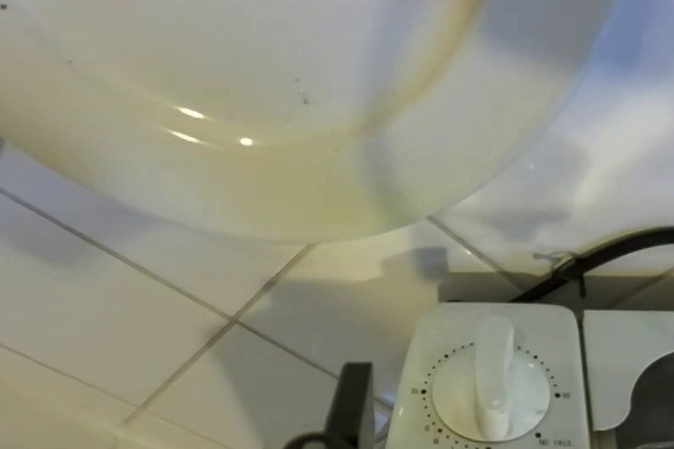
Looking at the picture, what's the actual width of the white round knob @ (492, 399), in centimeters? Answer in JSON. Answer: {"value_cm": 3.4}
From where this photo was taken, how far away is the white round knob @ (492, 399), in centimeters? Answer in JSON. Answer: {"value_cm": 19.1}
